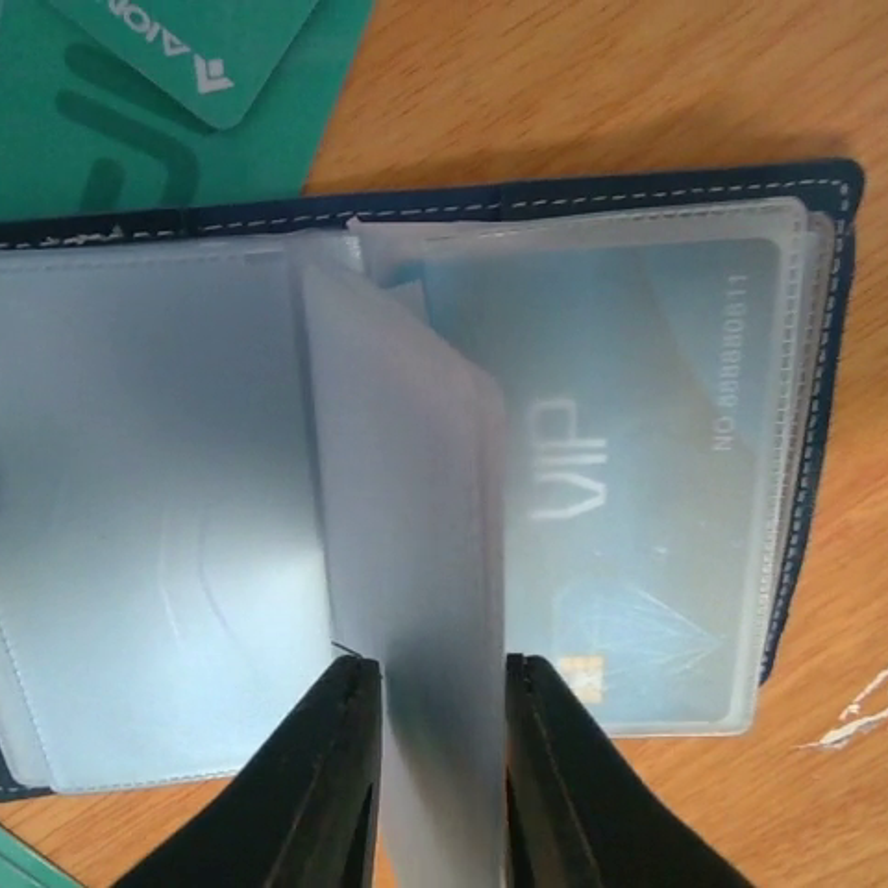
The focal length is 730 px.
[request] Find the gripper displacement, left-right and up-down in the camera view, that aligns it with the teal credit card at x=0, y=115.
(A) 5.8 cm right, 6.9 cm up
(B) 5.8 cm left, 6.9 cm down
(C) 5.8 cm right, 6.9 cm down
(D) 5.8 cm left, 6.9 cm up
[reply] (D)
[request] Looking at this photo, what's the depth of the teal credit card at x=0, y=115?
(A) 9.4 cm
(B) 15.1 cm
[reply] (A)
